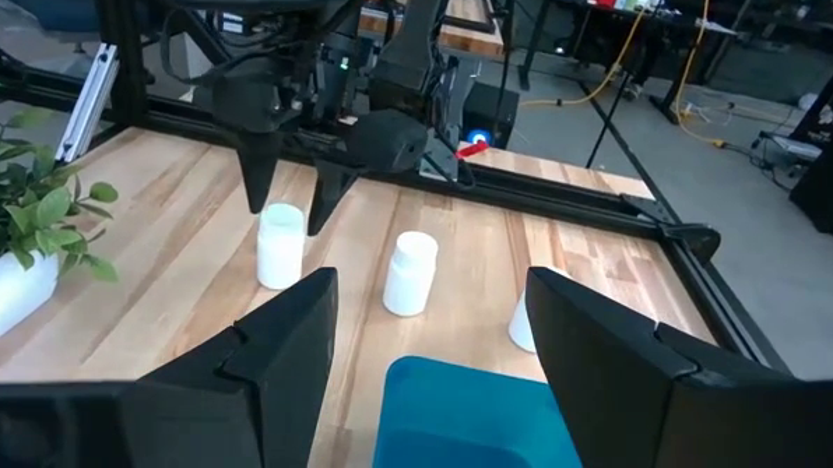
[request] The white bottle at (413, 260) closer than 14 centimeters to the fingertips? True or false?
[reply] False.
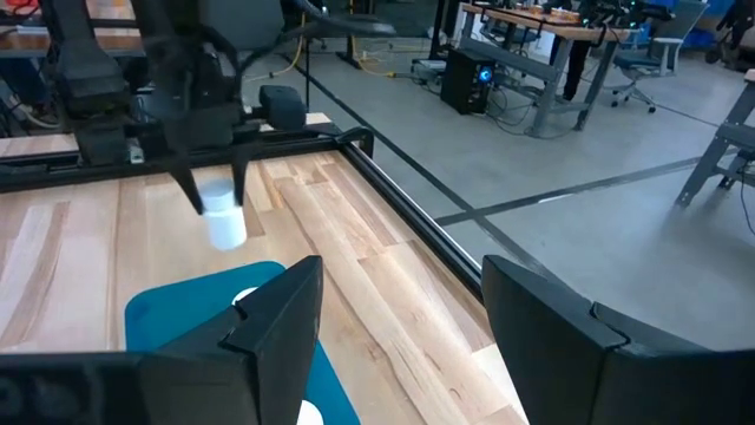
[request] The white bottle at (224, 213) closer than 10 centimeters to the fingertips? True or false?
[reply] False.
